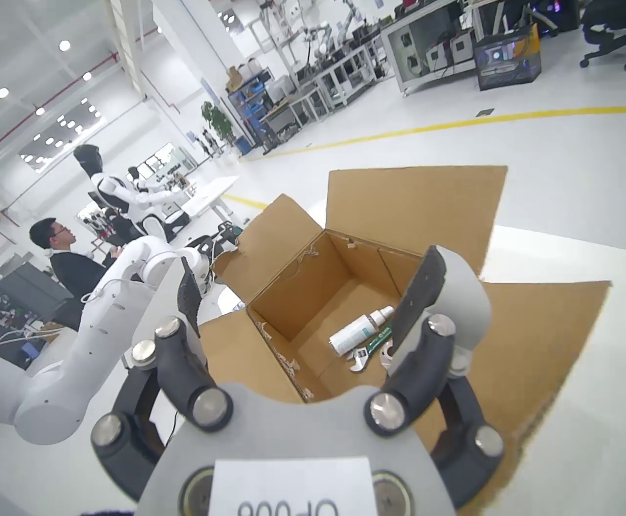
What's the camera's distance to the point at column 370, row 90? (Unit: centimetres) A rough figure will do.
465
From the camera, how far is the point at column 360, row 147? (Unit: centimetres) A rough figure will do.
281
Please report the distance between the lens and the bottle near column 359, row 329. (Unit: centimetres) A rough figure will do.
44
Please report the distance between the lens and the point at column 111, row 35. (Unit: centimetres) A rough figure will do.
582
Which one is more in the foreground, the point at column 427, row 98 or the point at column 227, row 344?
point at column 227, row 344
